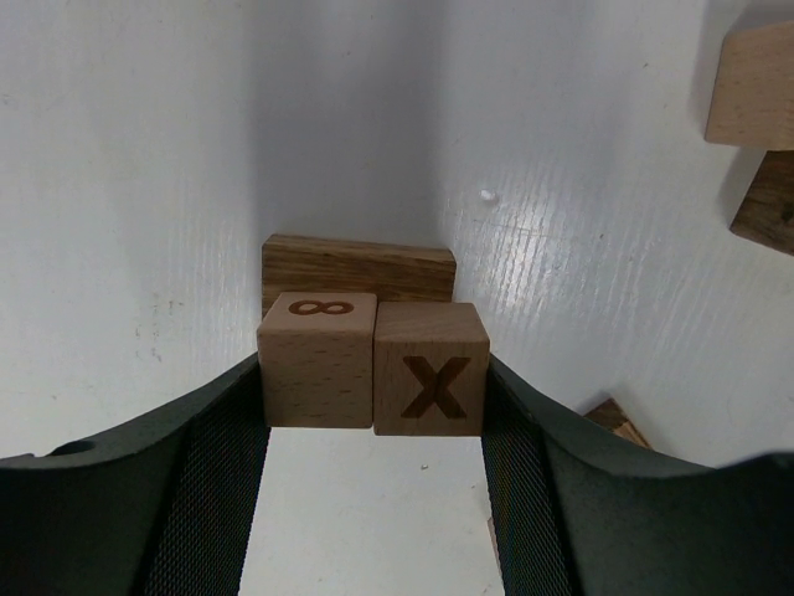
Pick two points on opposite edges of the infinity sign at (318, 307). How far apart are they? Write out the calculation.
Physical span ≈ 1.8 cm
Endpoints: (289, 307), (352, 307)
Span in the image = 352 - 289 = 63 px
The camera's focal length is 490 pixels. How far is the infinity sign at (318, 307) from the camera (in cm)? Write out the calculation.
Distance from the camera = focal length × physical span / span in the image = 490 × 1.8 / 63 = 14.0 cm
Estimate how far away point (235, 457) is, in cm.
10.9
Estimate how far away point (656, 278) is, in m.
0.165
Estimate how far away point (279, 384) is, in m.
0.125
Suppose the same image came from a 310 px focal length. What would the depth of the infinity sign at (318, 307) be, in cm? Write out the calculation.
Distance from the camera = focal length × physical span / span in the image = 310 × 1.8 / 63 = 8.9 cm
